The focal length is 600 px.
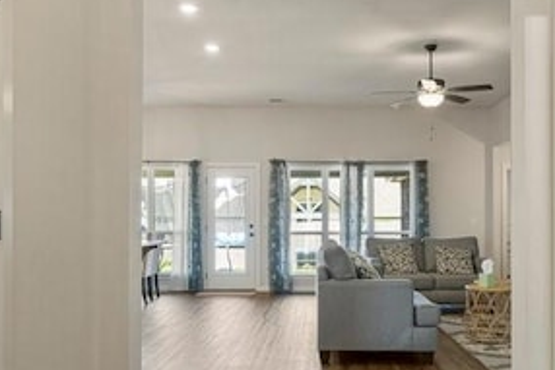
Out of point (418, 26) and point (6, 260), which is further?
point (418, 26)

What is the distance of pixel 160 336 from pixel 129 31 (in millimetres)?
3907

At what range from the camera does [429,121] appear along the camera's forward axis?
929cm

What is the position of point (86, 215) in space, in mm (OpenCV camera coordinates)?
(-806, 138, 2625)

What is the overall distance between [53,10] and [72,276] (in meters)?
1.02

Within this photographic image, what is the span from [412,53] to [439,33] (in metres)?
0.66

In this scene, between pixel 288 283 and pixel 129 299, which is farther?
pixel 288 283

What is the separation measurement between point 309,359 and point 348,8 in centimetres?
300

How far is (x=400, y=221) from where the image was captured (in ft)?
30.8

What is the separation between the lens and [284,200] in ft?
30.9

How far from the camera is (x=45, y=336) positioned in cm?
222

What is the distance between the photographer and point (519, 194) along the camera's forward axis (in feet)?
8.64

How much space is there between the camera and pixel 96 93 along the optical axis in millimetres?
2714

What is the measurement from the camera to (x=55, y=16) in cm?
236

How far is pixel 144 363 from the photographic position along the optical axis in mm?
4758

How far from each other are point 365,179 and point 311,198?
93 centimetres

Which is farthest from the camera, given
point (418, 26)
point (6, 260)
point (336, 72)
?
point (336, 72)

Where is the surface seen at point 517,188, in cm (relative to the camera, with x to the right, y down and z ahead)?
(109, 2, 263)

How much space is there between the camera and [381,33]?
584cm

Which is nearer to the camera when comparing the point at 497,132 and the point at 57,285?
the point at 57,285

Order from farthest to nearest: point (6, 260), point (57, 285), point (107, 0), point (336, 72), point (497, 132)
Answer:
point (497, 132) > point (336, 72) > point (107, 0) > point (57, 285) > point (6, 260)

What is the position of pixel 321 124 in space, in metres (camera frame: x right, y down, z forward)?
(0.72, -0.94, 9.51)

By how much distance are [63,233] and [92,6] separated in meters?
1.01
